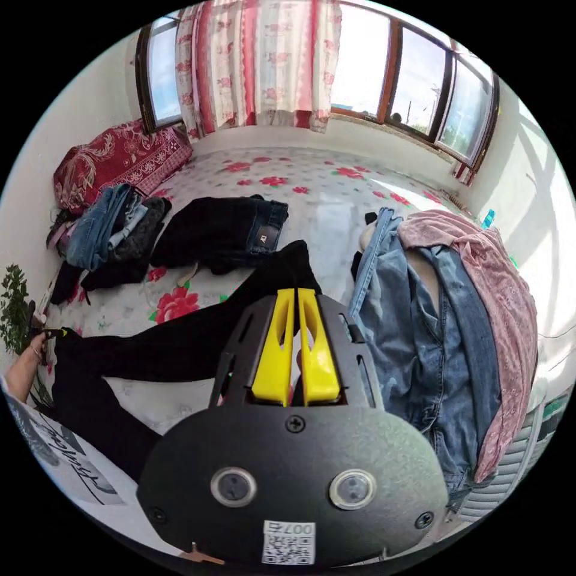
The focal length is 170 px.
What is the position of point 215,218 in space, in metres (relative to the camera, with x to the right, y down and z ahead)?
(-0.215, -0.224, 0.441)

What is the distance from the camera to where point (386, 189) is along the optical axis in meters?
0.875

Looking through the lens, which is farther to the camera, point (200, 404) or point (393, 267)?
point (393, 267)

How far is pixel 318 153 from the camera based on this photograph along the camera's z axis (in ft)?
3.669

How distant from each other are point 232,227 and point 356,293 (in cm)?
37.7

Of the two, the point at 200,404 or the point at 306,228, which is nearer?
the point at 200,404

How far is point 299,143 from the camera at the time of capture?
3.528 feet

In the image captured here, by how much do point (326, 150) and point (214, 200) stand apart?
1.281 metres

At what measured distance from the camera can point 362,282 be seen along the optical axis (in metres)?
0.401

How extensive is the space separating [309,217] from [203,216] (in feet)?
1.310

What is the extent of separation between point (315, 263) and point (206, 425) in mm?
494

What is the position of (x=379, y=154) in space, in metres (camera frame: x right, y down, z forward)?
(0.828, -1.269, 1.081)

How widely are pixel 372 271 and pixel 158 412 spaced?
65.1 centimetres

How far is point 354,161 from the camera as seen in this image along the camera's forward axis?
3.691 ft

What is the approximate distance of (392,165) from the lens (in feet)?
3.764

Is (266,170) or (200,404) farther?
(266,170)

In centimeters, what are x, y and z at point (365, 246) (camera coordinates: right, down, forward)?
(26.1, -15.9, 52.2)

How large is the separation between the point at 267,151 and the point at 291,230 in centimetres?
109.8

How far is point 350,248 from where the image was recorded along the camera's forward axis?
0.547 metres

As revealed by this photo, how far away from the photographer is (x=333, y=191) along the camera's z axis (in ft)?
2.543

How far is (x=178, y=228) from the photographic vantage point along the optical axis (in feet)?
1.391

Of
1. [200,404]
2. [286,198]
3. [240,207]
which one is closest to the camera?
[200,404]

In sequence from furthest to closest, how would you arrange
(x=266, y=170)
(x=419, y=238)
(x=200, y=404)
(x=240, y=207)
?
(x=266, y=170) → (x=240, y=207) → (x=419, y=238) → (x=200, y=404)
